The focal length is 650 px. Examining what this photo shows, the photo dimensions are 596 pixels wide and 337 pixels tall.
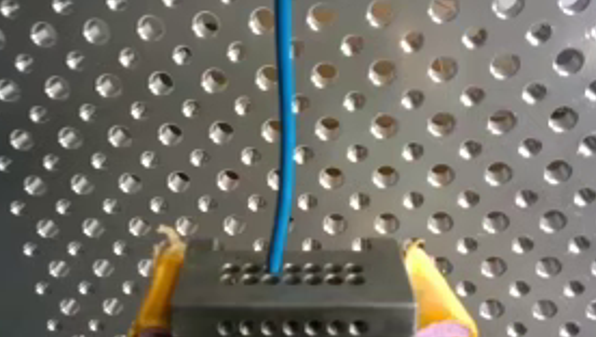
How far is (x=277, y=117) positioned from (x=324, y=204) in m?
0.040

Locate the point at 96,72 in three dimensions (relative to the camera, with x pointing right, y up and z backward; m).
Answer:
(-0.074, 0.035, -0.237)

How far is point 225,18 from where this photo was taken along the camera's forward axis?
22.4 centimetres

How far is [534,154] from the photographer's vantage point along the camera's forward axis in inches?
9.18

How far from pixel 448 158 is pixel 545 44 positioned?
50 mm

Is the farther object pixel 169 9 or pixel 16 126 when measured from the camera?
pixel 16 126

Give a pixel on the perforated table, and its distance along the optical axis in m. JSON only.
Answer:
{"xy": [521, 122], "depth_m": 0.229}

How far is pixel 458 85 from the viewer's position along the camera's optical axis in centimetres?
22.5

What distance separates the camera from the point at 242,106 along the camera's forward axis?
0.786 feet

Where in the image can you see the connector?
[292, 279]

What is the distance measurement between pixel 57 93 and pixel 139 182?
46 mm

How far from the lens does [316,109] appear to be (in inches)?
9.24

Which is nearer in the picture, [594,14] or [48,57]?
[594,14]

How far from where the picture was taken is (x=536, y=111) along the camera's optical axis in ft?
0.743

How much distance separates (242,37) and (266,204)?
6.6 centimetres

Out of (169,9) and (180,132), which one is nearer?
(169,9)

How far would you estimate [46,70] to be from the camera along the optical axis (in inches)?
9.40

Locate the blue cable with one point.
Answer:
(286, 68)

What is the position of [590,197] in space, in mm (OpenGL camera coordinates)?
(106, -11, -239)

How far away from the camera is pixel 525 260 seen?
0.252 m
